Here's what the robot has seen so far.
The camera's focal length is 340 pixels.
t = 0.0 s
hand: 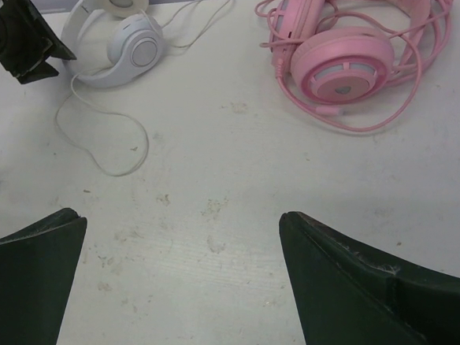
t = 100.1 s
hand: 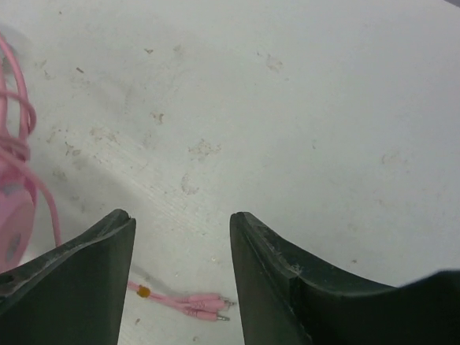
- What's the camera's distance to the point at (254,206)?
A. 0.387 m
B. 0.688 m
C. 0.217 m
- A
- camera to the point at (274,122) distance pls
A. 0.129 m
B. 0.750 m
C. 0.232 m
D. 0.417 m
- D
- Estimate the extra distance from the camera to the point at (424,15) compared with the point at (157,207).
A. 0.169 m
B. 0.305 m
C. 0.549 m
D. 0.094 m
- D
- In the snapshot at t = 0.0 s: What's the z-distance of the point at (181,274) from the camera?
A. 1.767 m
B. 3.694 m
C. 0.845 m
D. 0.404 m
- D
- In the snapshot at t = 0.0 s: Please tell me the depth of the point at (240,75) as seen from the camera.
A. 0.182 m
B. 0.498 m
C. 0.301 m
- B
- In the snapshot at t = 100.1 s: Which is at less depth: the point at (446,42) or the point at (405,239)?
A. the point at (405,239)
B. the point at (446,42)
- A
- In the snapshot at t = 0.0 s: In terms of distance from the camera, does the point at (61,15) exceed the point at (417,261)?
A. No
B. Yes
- B
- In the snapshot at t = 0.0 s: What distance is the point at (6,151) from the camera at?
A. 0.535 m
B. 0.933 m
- A
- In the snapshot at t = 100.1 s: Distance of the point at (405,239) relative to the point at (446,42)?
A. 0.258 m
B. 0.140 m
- A
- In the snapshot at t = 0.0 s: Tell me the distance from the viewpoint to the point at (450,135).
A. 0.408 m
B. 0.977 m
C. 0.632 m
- A
